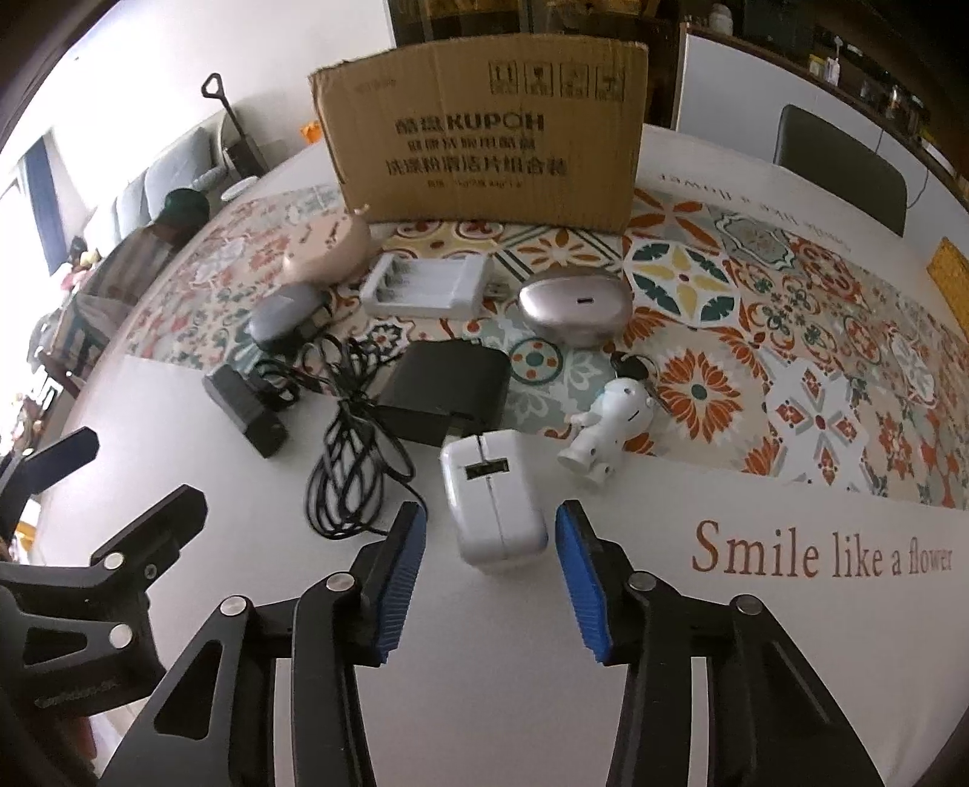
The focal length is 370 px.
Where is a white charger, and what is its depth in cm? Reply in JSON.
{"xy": [489, 487], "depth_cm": 11.7}
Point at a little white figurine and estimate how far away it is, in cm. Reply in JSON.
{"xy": [624, 411], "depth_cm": 14.9}
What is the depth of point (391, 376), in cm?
16.7
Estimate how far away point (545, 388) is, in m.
0.187
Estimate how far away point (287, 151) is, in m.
1.370
